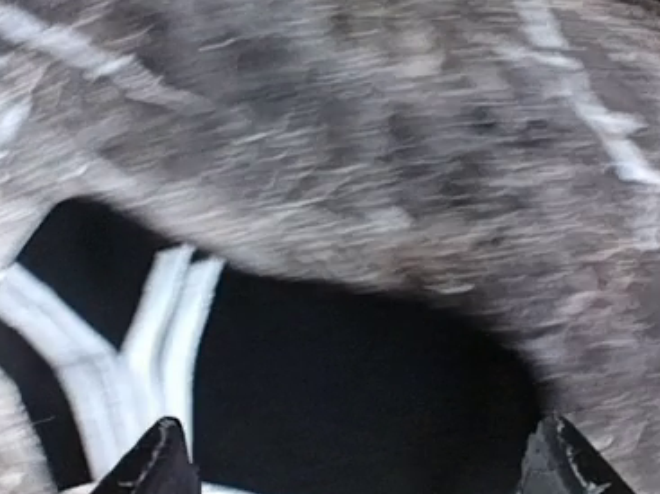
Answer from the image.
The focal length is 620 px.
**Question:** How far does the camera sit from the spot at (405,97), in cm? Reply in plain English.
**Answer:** I'd say 19.4 cm.

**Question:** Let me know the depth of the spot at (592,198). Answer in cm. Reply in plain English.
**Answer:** I'd estimate 19.8 cm.

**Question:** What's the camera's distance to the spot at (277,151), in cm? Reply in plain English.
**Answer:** Estimated at 19.3 cm.

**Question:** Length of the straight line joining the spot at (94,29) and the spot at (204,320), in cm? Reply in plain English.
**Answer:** Straight line: 10.4 cm.

